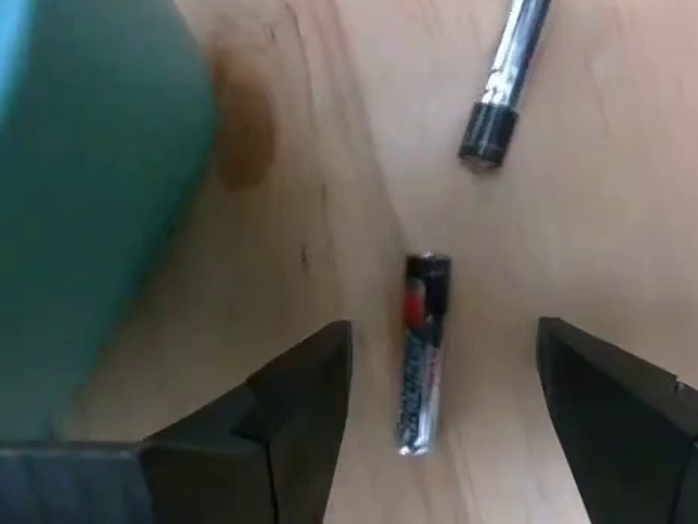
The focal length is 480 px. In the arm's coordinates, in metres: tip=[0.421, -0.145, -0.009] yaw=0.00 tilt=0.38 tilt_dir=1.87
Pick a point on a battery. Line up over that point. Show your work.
Battery: at (426, 265)
Going straight down, the gripper lands at: (452, 344)
Gap right in the image ≈ -0.005 m
Gap up in the image ≈ 0.018 m
Image right, in the arm's axes = (cos(yaw), sin(yaw)) = (cos(0.00), sin(0.00)) = (1.000, 0.000)
Image up, in the arm's axes = (-sin(yaw), cos(yaw)) = (0.000, 1.000)
Move = gap right × image right + gap up × image up = -0.005 × (1.000, 0.000) + 0.018 × (0.000, 1.000) = (-0.005, 0.018) m
New position = tip + move = (0.421, -0.145) + (-0.005, 0.018) = (0.416, -0.127) m
Distance to move = √((-0.005)² + 0.018²) = 0.019 m
Lined up before moving (within 0.02 m)? 0.019 < 0.02, so yes
